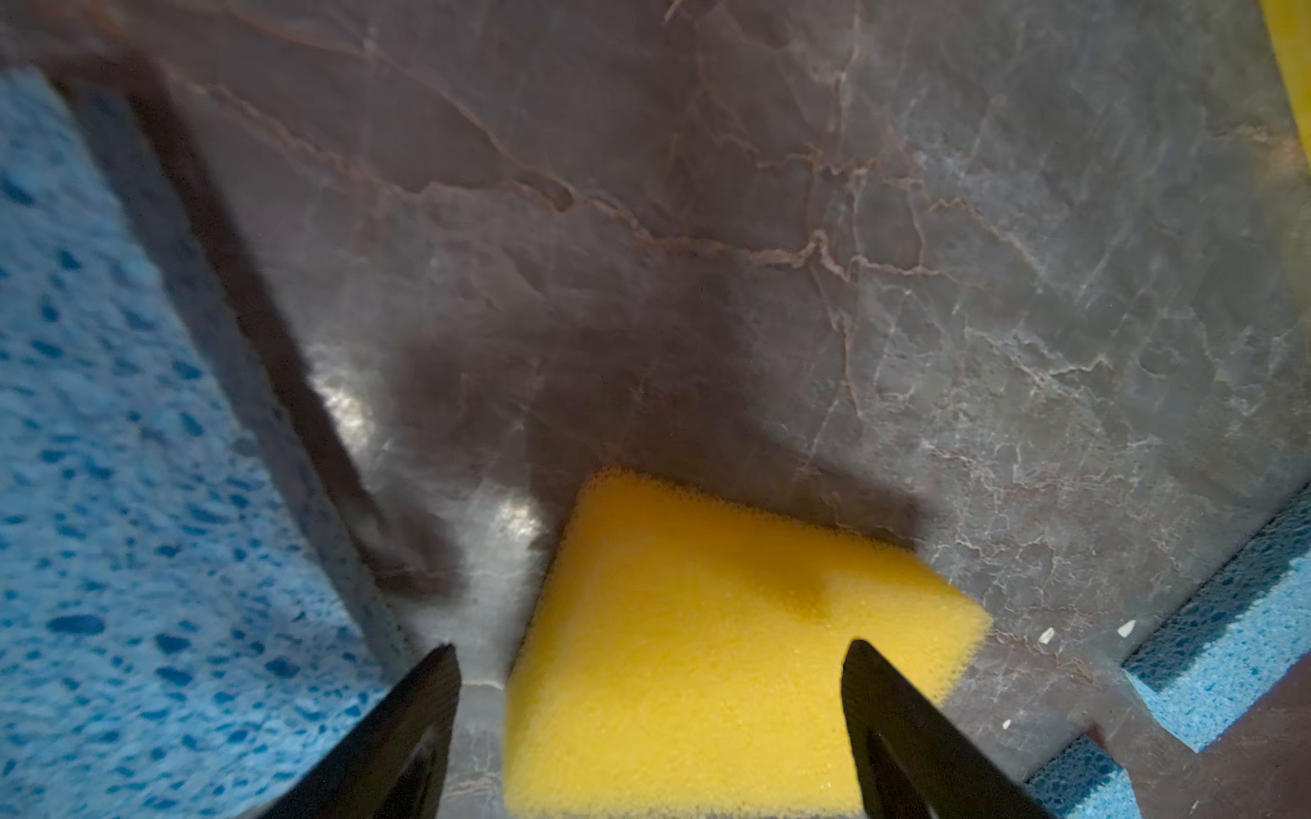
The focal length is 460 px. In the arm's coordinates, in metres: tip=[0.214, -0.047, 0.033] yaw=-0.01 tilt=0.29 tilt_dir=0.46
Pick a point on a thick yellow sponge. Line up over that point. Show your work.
Thick yellow sponge: at (707, 604)
Spot straight below the gripper: (646, 672)
Gap right in the picture ≈ 0.013 m
Gap up in the picture ≈ 0.013 m
Picture right, in the arm's axes = (cos(yaw), sin(yaw)) = (cos(-0.01), sin(-0.01)) = (1.000, -0.010)
Picture up, in the arm's axes = (-sin(yaw), cos(yaw)) = (0.010, 1.000)
Move = gap right × picture right + gap up × picture up = 0.013 × (1.000, -0.010) + 0.013 × (0.010, 1.000) = (0.013, 0.013) m
Goal = tip + move = (0.214, -0.047) + (0.013, 0.013) = (0.227, -0.034) m
Length of the move = √(0.013² + 0.013²) = 0.018 m
Lined up already (within 0.02 m)? 0.018 < 0.02, so yes
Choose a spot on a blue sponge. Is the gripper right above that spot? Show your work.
Blue sponge: at (188, 667)
Spot straight below the gripper: (646, 672)
Gap right in the picture ≈ -0.082 m
Gap up in the picture ≈ 0.010 m
Picture right, in the arm's axes = (cos(yaw), sin(yaw)) = (cos(-0.01), sin(-0.01)) = (1.000, -0.010)
Picture up, in the arm's axes = (-sin(yaw), cos(yaw)) = (0.010, 1.000)
Move = gap right × picture right + gap up × picture up = -0.082 × (1.000, -0.010) + 0.010 × (0.010, 1.000) = (-0.082, 0.011) m
Goal = tip + move = (0.214, -0.047) + (-0.082, 0.011) = (0.132, -0.036) m
Length of the move = √((-0.082)² + 0.011²) = 0.083 m
Lined up (within 0.02 m)? 0.083 ≥ 0.02, so no
